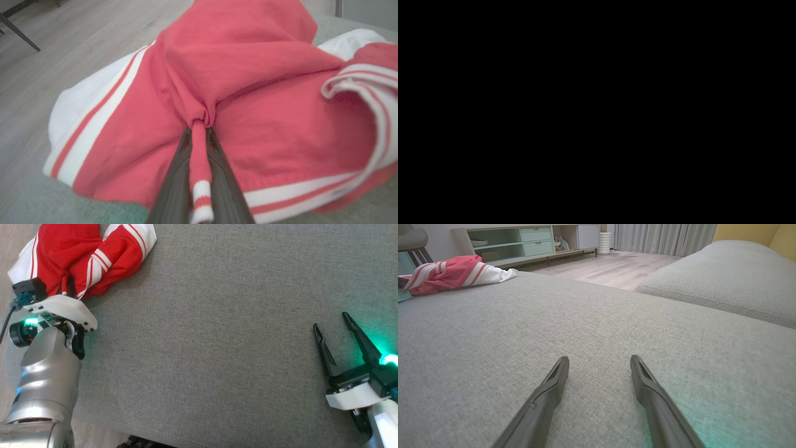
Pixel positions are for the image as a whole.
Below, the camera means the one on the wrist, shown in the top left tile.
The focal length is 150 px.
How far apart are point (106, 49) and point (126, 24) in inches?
9.53

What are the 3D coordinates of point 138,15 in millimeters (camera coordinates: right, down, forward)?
(-382, -661, 945)

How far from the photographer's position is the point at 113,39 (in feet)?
2.704

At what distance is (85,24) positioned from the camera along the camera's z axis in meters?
0.921

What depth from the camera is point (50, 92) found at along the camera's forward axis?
2.132 ft

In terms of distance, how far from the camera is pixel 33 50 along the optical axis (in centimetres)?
81.6

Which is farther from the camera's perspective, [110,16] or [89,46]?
[110,16]

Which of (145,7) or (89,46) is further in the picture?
(145,7)

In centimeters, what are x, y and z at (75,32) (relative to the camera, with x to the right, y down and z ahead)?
(-75.0, -52.5, 88.0)

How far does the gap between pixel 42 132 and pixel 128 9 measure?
0.913 metres

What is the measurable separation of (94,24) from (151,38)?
428 millimetres

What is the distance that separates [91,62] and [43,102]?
0.277 metres

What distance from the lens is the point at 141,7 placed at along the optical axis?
99.1cm

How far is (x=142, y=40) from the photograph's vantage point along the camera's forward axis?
0.810m

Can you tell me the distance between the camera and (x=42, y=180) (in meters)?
0.464

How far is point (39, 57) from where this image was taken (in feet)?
2.536
